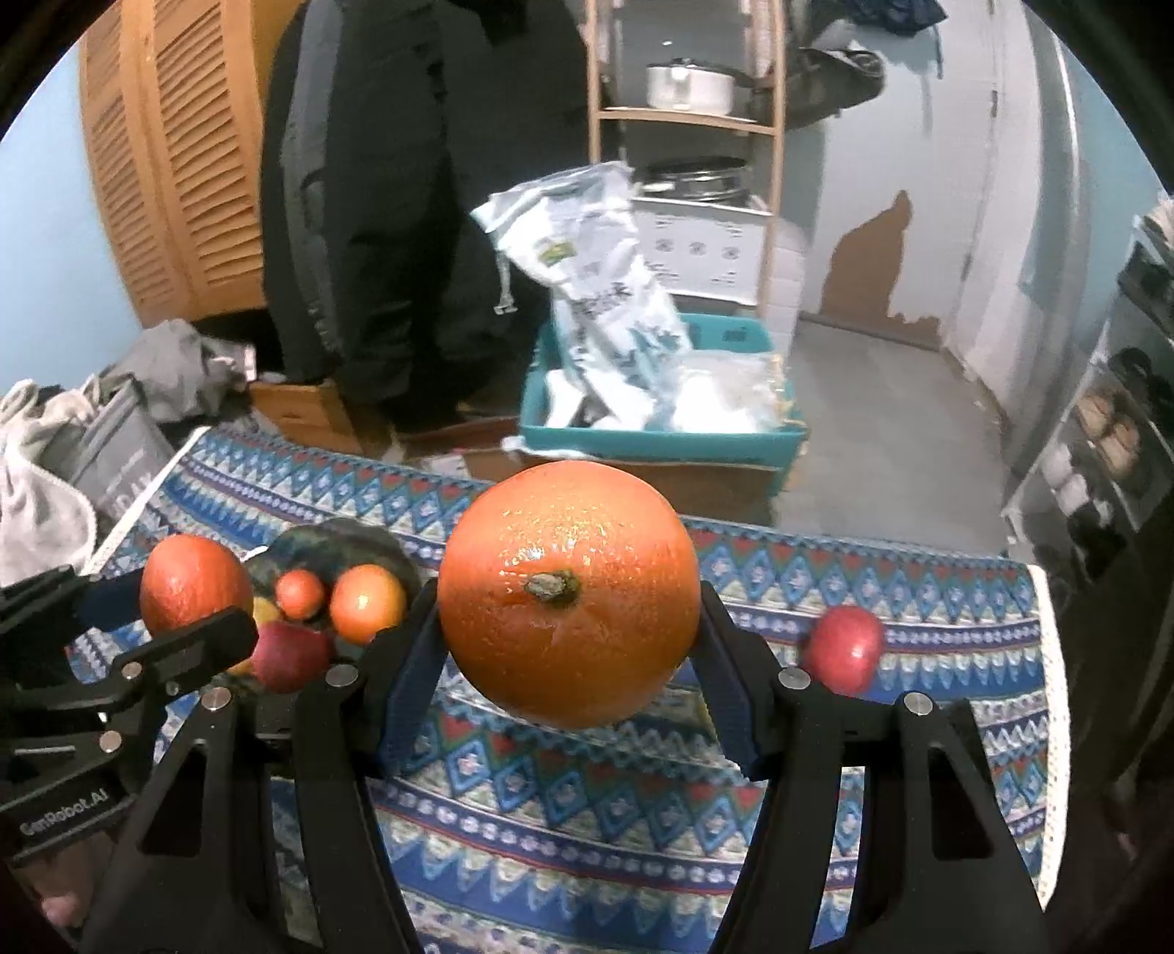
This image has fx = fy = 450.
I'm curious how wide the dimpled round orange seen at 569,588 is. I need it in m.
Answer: I'd estimate 0.056 m.
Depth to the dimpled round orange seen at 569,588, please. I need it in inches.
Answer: The camera is 3.2 in from the dimpled round orange seen at 569,588.
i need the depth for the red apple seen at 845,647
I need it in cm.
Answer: 25.5 cm.
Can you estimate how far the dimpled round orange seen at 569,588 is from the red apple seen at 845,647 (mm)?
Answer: Around 279 mm, point to point.
